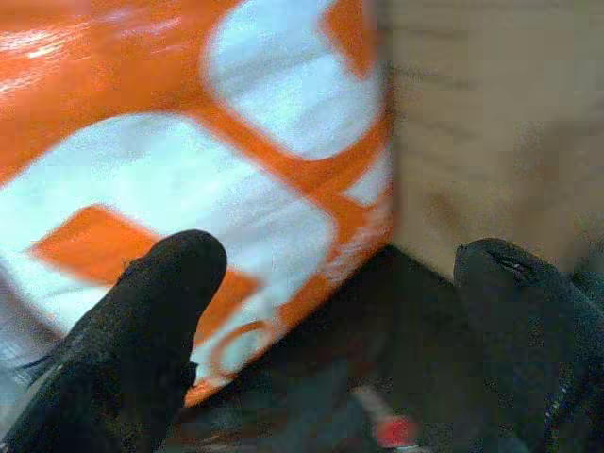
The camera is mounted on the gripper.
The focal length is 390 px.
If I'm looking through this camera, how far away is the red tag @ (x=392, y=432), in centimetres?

About 28.4 cm.

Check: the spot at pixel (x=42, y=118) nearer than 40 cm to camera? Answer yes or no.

Yes.

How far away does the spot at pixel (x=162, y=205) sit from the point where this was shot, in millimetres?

About 234 mm.

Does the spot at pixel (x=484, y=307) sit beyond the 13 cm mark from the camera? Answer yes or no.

No.

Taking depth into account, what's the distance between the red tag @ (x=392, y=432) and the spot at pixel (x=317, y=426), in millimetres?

About 57 mm.

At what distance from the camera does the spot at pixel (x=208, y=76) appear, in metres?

About 0.215 m.

